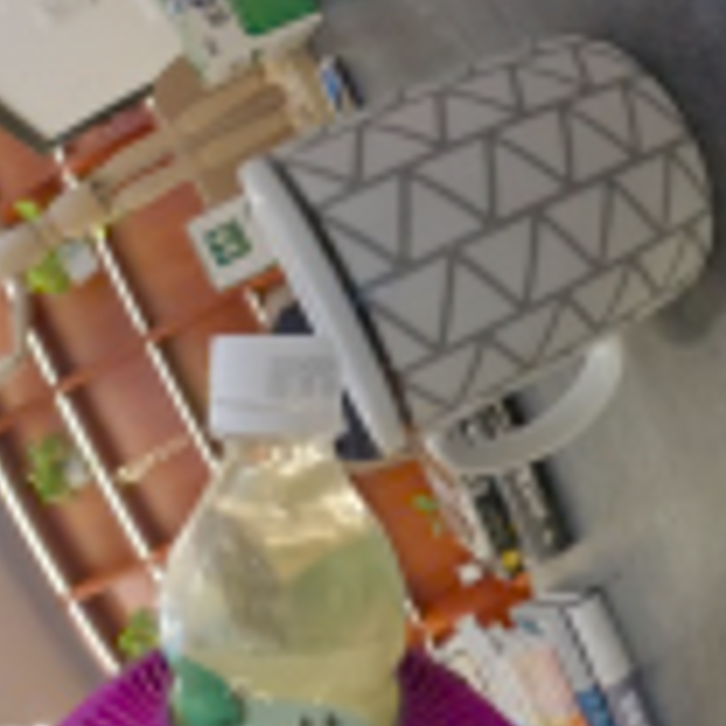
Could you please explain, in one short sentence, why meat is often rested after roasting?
Resting helps the meat keep more of its juices when it is sliced.
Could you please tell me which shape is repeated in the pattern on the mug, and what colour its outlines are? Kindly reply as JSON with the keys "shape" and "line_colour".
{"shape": "triangle", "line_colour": "grey"}
Quick one: the spot at (534,261) nearer the lens than the spot at (422,45)?
Yes
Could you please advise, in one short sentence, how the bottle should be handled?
Please hold it firmly but gently, so that it neither slips nor gets crushed.
Say the depth of the spot at (450,394). (in cm)
Approx. 12.3cm
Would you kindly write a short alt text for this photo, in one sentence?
A capped bottle between purple gripper fingers, beside a mug on a table, with shelves in the background.
Judge whether the patterned white container at (499,198) lies more than 30cm away from the camera.
No
Estimate the real-world distance between the spot at (10,129) and the spot at (359,261). (in cm)
Approx. 128.6cm
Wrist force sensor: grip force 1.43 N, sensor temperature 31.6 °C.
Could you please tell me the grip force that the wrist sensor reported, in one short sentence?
The reported grip force is 1.43 N.
